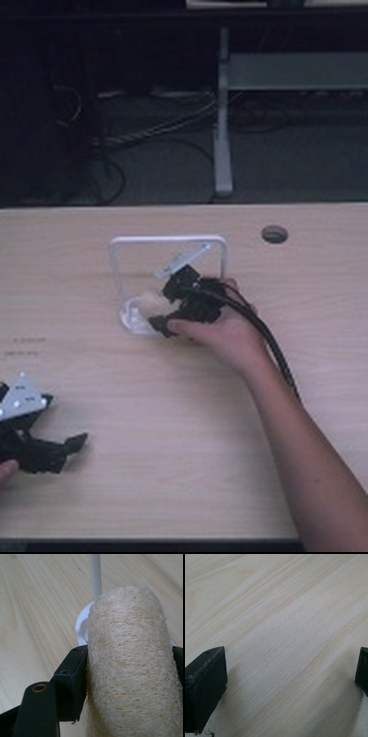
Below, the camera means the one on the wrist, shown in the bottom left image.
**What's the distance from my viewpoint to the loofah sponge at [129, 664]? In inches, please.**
2.8 inches

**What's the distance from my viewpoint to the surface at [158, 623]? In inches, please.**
3.3 inches

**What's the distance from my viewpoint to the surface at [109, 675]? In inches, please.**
2.9 inches

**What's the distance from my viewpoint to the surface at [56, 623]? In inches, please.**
6.5 inches

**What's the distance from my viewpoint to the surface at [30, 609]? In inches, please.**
6.9 inches

